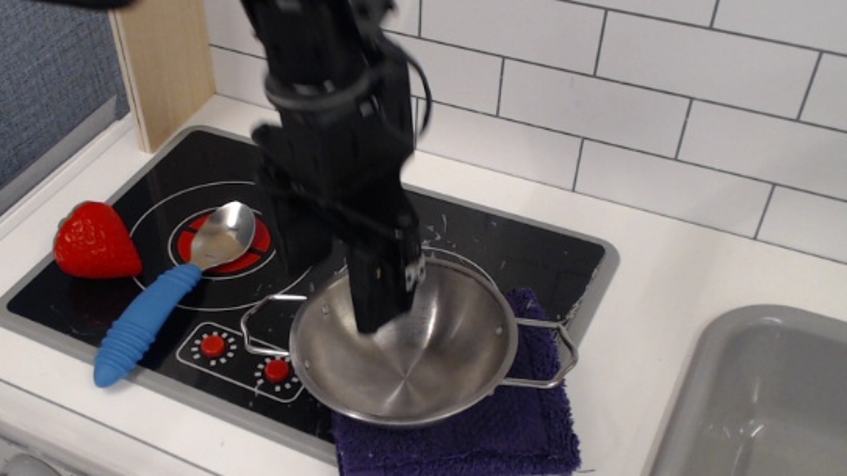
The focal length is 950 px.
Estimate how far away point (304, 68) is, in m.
0.344
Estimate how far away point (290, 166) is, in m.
0.388
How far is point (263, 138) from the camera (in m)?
0.410
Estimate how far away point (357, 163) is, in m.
0.376
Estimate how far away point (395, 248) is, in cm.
37.5
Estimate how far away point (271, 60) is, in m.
0.346
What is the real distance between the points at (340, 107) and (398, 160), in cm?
4.3
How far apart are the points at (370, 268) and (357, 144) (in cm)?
4.8
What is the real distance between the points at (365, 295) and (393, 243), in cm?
2.6
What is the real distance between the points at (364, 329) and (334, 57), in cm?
12.0
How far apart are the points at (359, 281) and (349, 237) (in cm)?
2.1
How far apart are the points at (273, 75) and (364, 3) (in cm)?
4.3
